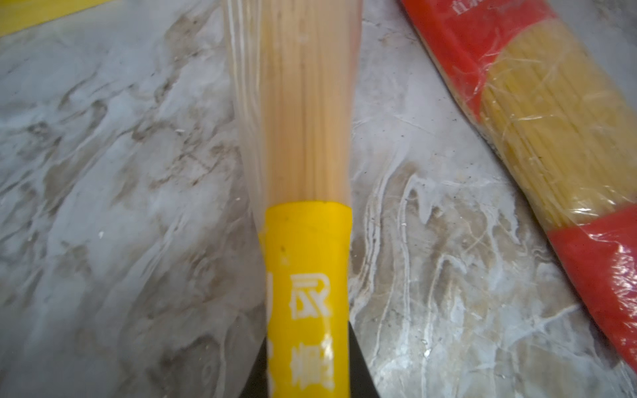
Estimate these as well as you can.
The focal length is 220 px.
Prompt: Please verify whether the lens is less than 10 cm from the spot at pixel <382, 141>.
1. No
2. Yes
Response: 1

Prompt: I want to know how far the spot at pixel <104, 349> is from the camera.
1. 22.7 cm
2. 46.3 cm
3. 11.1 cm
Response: 3

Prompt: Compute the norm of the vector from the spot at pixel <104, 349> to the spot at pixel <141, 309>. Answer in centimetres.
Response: 2.3 cm.

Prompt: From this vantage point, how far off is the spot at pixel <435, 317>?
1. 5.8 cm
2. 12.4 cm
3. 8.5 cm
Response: 2

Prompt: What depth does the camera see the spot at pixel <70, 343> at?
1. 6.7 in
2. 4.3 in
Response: 2

